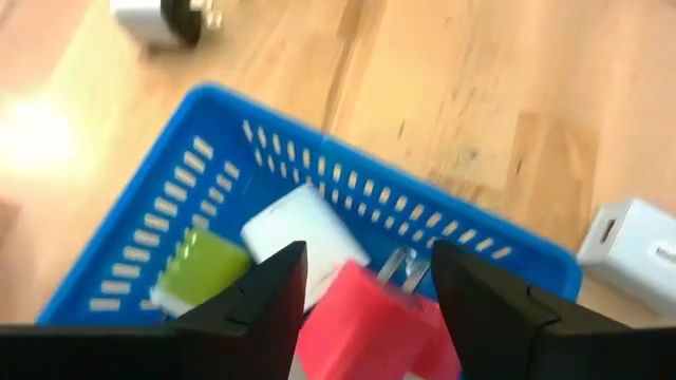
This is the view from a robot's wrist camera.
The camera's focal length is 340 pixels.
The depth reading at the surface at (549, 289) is 108mm.
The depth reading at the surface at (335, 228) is 137mm.
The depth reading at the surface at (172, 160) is 129mm.
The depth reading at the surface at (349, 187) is 137mm.
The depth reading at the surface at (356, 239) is 166mm.
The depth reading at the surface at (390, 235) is 159mm.
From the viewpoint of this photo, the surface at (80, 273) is 116mm away.
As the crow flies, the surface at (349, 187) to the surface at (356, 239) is 38mm.
